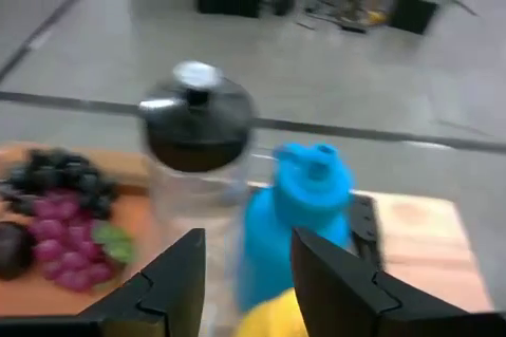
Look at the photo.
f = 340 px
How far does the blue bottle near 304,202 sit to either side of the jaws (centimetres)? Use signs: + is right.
+3.6
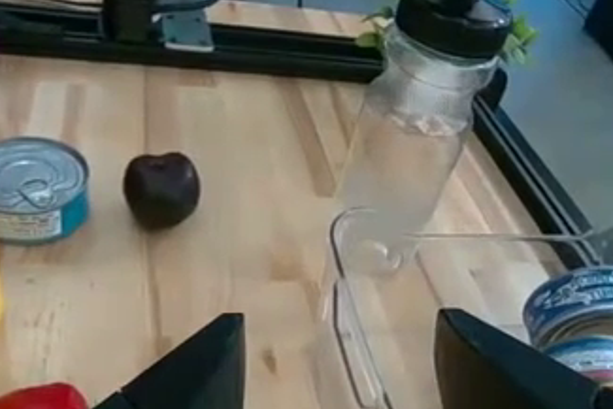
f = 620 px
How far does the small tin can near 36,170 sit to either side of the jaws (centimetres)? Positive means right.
-19.5
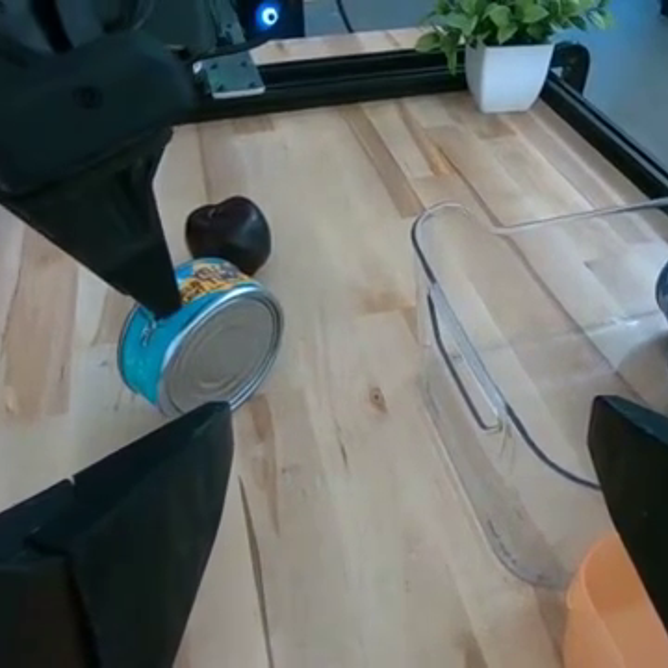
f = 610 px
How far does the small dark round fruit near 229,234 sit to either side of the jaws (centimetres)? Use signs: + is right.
-10.0
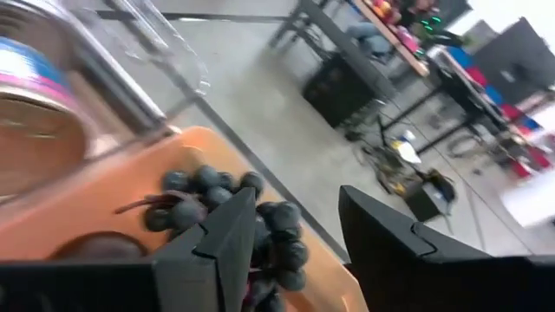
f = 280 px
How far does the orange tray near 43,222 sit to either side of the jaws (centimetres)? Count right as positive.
-11.2
